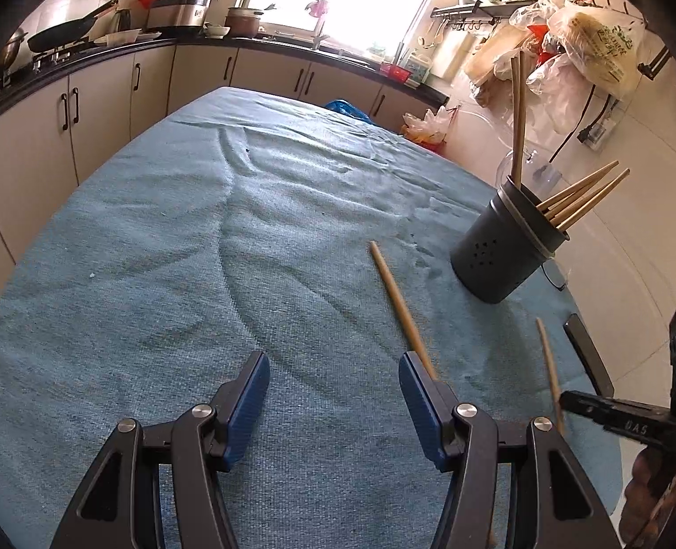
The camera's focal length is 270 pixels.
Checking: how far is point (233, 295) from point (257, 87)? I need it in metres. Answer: I'd say 1.369m.
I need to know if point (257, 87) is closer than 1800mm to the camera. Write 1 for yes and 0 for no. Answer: 1
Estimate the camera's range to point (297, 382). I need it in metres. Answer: Close to 0.125m.
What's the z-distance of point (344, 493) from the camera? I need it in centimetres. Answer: That's 9.4cm.
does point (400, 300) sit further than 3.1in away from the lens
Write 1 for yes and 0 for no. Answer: 1
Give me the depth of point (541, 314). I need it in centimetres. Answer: Maybe 27.2cm.
